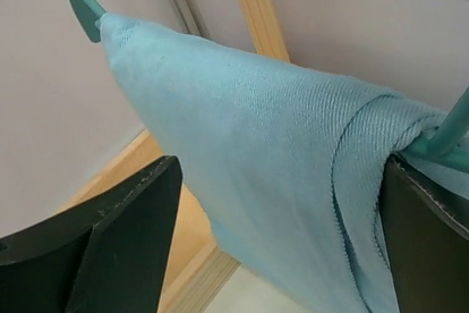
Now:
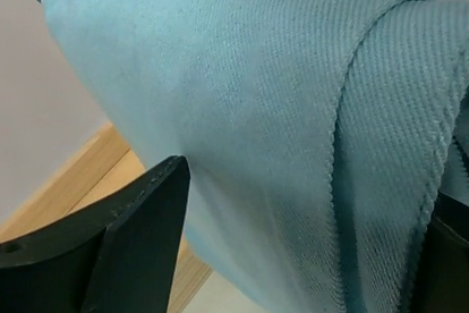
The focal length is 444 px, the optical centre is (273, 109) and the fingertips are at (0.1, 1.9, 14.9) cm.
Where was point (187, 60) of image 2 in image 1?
[236, 118]
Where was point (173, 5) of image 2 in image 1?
[225, 76]
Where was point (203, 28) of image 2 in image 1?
[247, 99]
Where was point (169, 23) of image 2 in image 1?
[222, 90]
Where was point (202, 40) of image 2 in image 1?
[247, 106]
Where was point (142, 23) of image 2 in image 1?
[200, 85]
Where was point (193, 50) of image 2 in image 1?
[240, 112]
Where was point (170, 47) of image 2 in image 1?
[223, 107]
